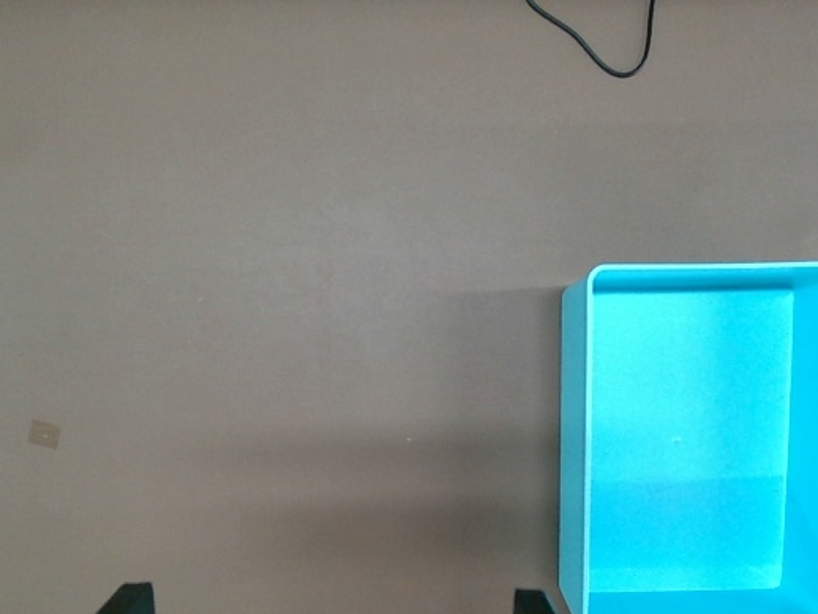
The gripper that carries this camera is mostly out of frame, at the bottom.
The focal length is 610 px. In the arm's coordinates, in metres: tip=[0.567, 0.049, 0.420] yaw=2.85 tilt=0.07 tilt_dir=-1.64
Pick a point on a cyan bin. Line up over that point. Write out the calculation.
Cyan bin: pixel (574, 474)
Spot straight below the gripper: (371, 422)
Gap right in the image ~ 0.174 m
Gap up in the image ~ -0.041 m
Image right, in the arm's axes = (cos(yaw), sin(yaw)) = (cos(2.85), sin(2.85)) = (-0.958, 0.287)
Image up, in the arm's axes = (-sin(yaw), cos(yaw)) = (-0.287, -0.958)
Move = gap right * image right + gap up * image up = 0.174 * (-0.958, 0.287) + (-0.041) * (-0.287, -0.958) = (-0.155, 0.089) m
Goal = tip + move = (0.567, 0.049) + (-0.155, 0.089) = (0.412, 0.138) m
Distance to move = sqrt((-0.155)**2 + 0.089**2) = 0.179 m
Lined up already (within 0.02 m)? 0.179 >= 0.02, so no
